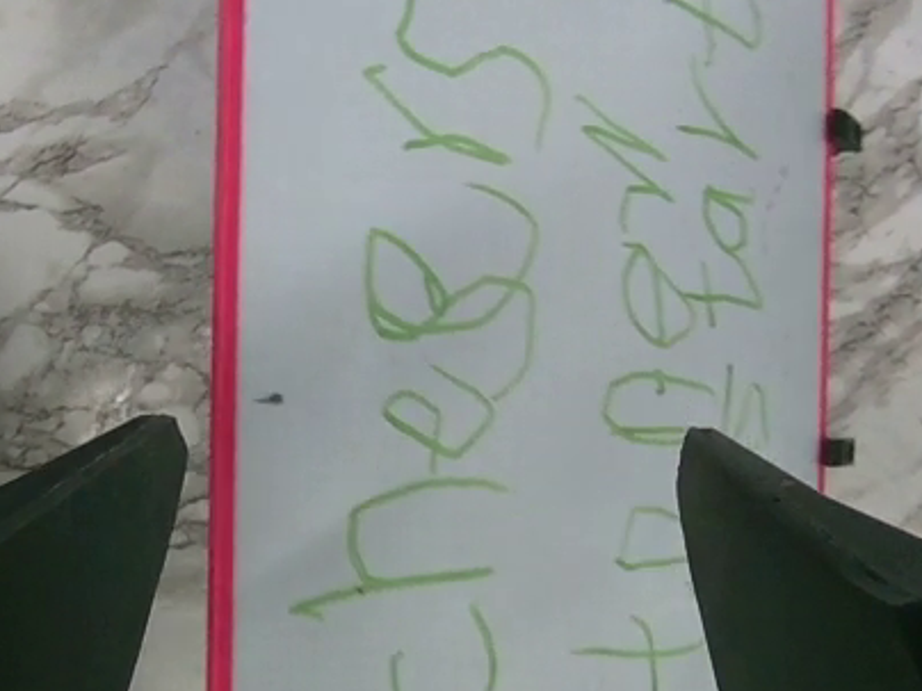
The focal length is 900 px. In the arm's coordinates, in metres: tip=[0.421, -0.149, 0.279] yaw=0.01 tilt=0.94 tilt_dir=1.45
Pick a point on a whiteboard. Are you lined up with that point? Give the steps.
Whiteboard: at (526, 165)
Going straight down, the gripper lands at: (370, 422)
Offset right in the image ~ 0.053 m
Offset up in the image ~ 0.080 m
Image right, in the arm's axes = (cos(yaw), sin(yaw)) = (cos(0.01), sin(0.01)) = (1.000, 0.010)
Image up, in the arm's axes = (-sin(yaw), cos(yaw)) = (-0.010, 1.000)
Move = offset right * image right + offset up * image up = 0.053 * (1.000, 0.010) + 0.080 * (-0.010, 1.000) = (0.052, 0.081) m
New position = tip + move = (0.421, -0.149) + (0.052, 0.081) = (0.473, -0.068) m
Distance to move = sqrt(0.052**2 + 0.081**2) = 0.096 m
Lined up (within 0.02 m)? 0.096 >= 0.02, so no
